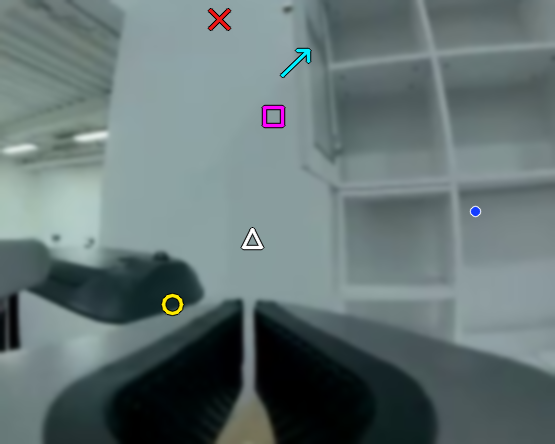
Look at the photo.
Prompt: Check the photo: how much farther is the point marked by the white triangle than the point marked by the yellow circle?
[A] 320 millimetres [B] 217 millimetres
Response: A

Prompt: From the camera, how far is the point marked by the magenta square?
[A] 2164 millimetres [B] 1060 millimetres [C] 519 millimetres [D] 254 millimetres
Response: B

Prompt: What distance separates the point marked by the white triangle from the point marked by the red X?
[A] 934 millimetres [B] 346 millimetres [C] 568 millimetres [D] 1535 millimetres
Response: A

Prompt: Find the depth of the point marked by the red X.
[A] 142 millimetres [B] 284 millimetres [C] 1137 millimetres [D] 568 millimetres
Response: C

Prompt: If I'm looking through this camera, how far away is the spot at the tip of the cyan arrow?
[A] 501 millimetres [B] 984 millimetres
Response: A

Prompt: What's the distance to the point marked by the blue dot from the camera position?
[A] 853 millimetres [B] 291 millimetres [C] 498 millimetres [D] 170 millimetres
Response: A

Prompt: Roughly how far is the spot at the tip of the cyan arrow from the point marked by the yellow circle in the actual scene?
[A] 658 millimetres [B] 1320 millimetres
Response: A

